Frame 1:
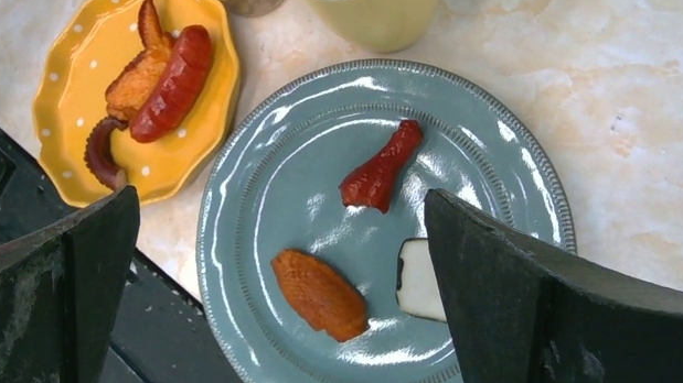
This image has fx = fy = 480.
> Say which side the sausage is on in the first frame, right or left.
Left.
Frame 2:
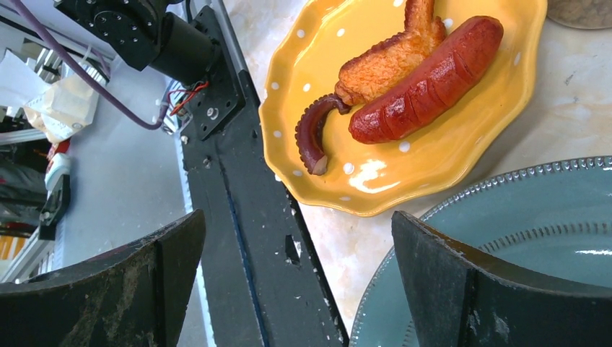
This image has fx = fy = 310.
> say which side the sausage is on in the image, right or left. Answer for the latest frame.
Right.
